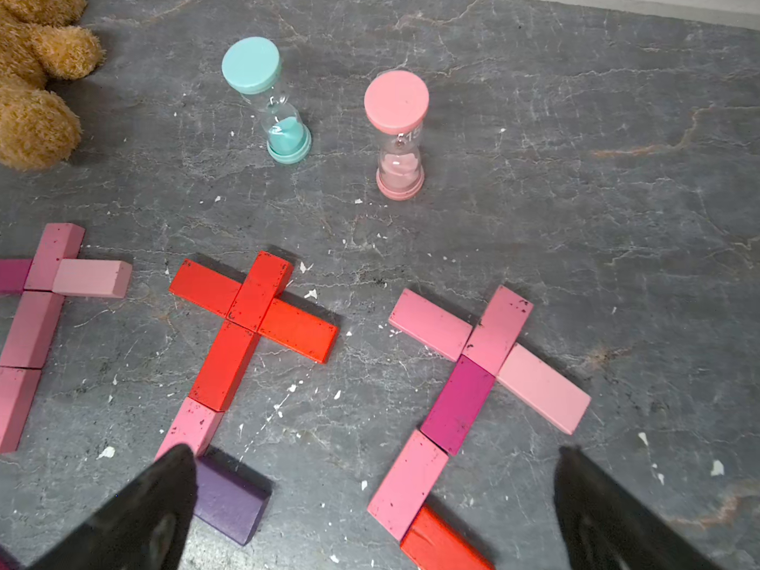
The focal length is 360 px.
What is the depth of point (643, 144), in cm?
32.5
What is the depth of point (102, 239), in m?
0.348
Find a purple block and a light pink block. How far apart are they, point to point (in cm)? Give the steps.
Purple block: pixel (465, 391), depth ≈ 26.4 cm
Light pink block: pixel (418, 317), depth ≈ 28.4 cm
Offset in the image plane ≈ 5.7 cm
Depth offset = 28.4 - 26.4 = 2.0 cm
Distance = √(offset in the image plane² + depth offset²) = √(5.7² + 2.0²) = 6.0 cm
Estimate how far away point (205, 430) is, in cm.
27.2
